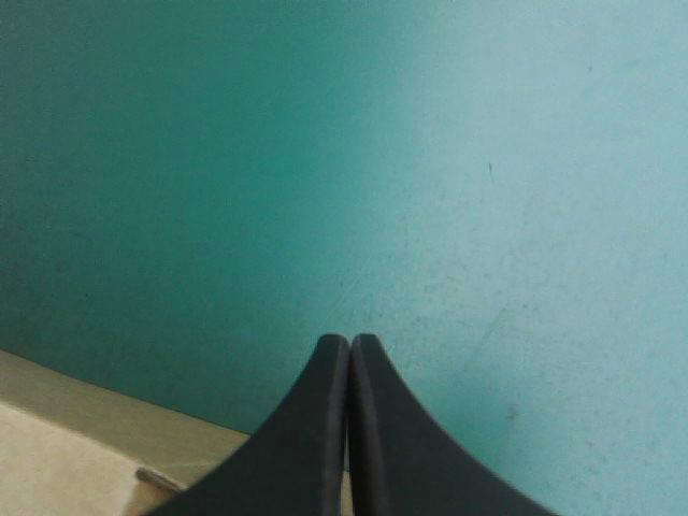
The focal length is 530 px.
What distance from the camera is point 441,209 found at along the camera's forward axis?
331 mm

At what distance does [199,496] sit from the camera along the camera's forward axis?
6.2 cm

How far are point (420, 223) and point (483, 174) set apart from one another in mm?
49

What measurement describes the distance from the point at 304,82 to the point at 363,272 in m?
0.146

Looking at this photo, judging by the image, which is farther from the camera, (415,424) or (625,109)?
(625,109)

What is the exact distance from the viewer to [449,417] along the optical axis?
296 millimetres

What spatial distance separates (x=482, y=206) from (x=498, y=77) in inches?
3.52

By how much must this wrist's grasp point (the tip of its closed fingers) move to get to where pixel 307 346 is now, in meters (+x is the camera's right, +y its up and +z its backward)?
(-0.023, -0.037, -0.203)

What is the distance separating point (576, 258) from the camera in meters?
0.304

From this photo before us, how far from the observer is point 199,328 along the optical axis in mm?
344

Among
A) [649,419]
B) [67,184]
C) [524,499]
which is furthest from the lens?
[67,184]

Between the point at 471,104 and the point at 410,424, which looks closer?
the point at 410,424

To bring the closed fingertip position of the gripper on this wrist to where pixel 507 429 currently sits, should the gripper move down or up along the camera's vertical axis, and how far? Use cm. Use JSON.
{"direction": "down", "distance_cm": 7.3}

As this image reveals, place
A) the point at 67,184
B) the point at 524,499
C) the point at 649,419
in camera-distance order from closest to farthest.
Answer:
the point at 524,499 → the point at 649,419 → the point at 67,184

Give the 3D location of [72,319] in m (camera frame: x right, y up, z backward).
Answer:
(-0.185, -0.059, -0.367)

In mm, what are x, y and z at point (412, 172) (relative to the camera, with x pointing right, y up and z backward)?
(45, 39, -342)

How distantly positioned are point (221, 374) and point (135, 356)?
0.205 feet

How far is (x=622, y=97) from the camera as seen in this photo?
1.061 ft

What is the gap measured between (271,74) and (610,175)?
0.235 m

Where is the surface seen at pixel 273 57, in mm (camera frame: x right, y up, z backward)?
(-51, 129, -391)

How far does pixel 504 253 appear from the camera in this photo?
1.031 ft

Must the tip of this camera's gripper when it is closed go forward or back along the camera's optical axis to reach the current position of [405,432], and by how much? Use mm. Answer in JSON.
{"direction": "back", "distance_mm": 43}

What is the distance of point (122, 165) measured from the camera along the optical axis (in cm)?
39.4

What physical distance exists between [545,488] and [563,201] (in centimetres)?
15.7

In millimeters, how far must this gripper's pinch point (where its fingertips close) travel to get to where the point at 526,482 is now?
207

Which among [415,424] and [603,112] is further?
[603,112]

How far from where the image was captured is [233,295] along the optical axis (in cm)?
34.6
